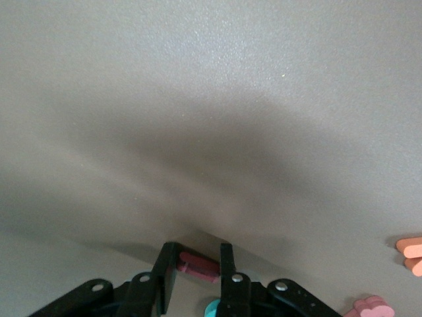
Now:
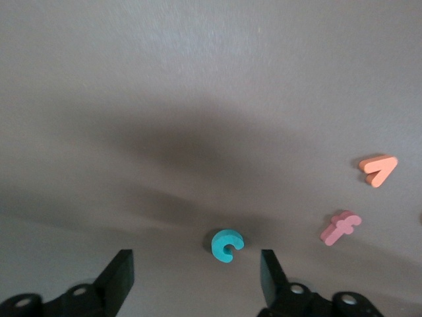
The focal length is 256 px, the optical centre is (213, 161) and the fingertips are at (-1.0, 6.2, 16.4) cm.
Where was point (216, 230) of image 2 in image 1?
[211, 299]
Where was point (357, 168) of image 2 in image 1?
[394, 247]
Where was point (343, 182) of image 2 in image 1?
[375, 261]
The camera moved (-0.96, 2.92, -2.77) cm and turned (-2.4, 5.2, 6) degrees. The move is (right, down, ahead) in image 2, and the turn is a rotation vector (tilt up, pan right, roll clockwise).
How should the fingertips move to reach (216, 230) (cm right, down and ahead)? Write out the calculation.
Same point in image 1: (211, 299)
Lens distortion: small
Corrected for the turn = (211, 299) rotated by (2.4, -5.2, -6) degrees = (202, 286)
Shift in y = 286 − 230 = 56 px
Pixels from centre = 286 − 161 = 125 px
Depth = (focal length × move down − pixels from centre × move ahead) / shift = (256 × 2.92 − 125 × (-2.77)) / 56 = (747.52 − (-346.25)) / 56 = 1093.77 / 56 = 19.5 cm
Right of the camera = (x − centre x) × depth / focal length = (216 − 213) × 19.5 / 256 = 0.2 cm
Down from the camera = (y − centre y) × depth / focal length = (230 − 161) × 19.5 / 256 = 5.3 cm
From the fingertips = (right, down, depth) − fingertips = (0.2, 5.3, 19.5) − (-1.0, 6.2, 16.4) = (1.2, -0.9, 3.1) cm
Between the fingers? no
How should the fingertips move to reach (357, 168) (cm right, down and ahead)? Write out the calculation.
Same point in image 1: (394, 247)
Lens distortion: small
Corrected for the turn = (394, 247) rotated by (2.4, -5.2, -6) degrees = (366, 214)
Shift in y = 214 − 168 = 46 px
Pixels from centre = 214 − 161 = 53 px
Depth = (focal length × move down − pixels from centre × move ahead) / shift = (256 × 2.92 − 53 × (-2.77)) / 46 = (747.52 − (-146.81)) / 46 = 894.33 / 46 = 19.4 cm
Right of the camera = (x − centre x) × depth / focal length = (357 − 213) × 19.4 / 256 = 10.9 cm
Down from the camera = (y − centre y) × depth / focal length = (168 − 161) × 19.4 / 256 = 0.5 cm
From the fingertips = (right, down, depth) − fingertips = (10.9, 0.5, 19.4) − (-1.0, 6.2, 16.4) = (11.9, -5.7, 3.0) cm
Between the fingers? no
